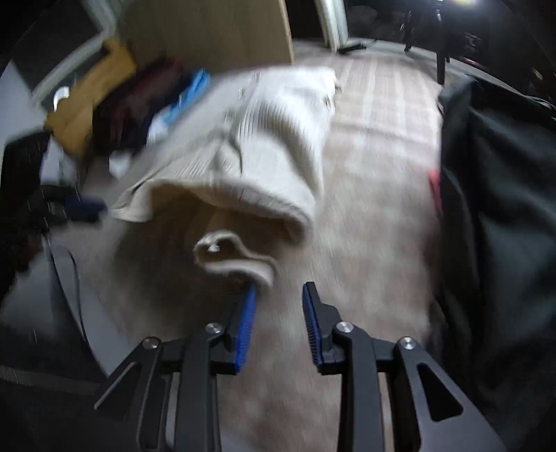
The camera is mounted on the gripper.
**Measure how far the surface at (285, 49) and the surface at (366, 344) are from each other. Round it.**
49 cm

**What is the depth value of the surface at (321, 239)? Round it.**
16 cm

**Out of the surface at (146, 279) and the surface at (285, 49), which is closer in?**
the surface at (146, 279)

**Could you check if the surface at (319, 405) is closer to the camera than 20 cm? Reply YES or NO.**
YES

